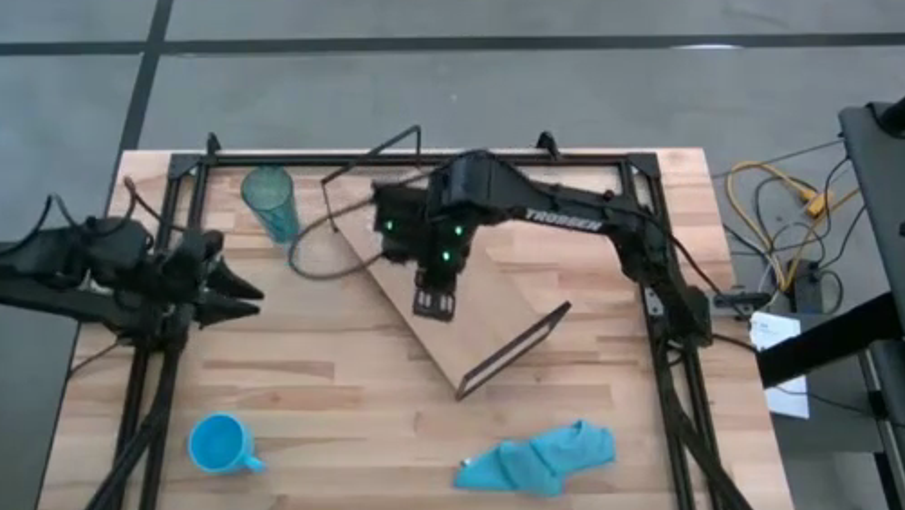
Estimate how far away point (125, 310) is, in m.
0.899
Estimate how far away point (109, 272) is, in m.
0.675
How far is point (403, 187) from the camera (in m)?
0.687
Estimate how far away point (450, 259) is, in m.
0.758
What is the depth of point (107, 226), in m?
0.650
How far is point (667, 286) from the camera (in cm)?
80.1
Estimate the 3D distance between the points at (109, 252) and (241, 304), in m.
0.177
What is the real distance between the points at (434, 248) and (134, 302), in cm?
50.0
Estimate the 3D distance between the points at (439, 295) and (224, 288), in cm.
29.4
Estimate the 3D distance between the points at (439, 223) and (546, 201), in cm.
12.3
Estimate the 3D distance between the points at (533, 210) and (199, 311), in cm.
41.2
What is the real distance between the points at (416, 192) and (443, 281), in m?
0.158
